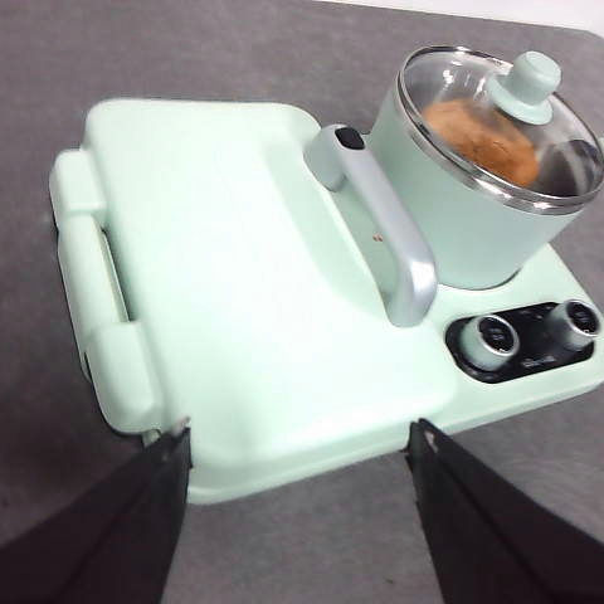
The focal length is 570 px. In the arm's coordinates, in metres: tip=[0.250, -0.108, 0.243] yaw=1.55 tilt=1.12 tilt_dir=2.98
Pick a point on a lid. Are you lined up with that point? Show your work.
Lid: at (486, 116)
Spot straight below the gripper: below the image
Offset right in the image ~ 0.143 m
Offset up in the image ~ 0.290 m
Image right, in the arm's axes = (cos(yaw), sin(yaw)) = (cos(1.55), sin(1.55)) = (0.021, 1.000)
Image up, in the arm's axes = (-sin(yaw), cos(yaw)) = (-1.000, 0.021)
Move = offset right * image right + offset up * image up = 0.143 * (0.021, 1.000) + 0.290 * (-1.000, 0.021) = (-0.287, 0.149) m
New position = tip + move = (0.250, -0.108) + (-0.287, 0.149) = (-0.037, 0.041) m
Length of the move = sqrt((-0.287)**2 + 0.149**2) = 0.323 m
Lined up (within 0.02 m)? 0.323 >= 0.02, so no
